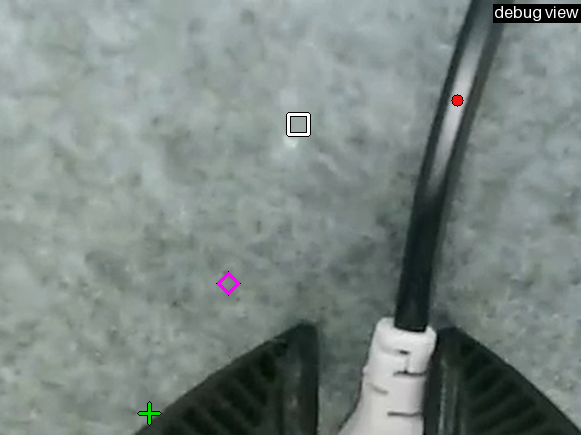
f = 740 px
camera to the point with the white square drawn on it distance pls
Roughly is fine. About 10 centimeters
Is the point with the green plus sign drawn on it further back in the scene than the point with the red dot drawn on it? Yes
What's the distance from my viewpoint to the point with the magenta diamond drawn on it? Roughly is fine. About 11 centimeters
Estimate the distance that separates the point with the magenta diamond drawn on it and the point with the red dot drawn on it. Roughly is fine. About 4 centimeters
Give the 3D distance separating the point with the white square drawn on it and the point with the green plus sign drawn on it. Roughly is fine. About 5 centimeters
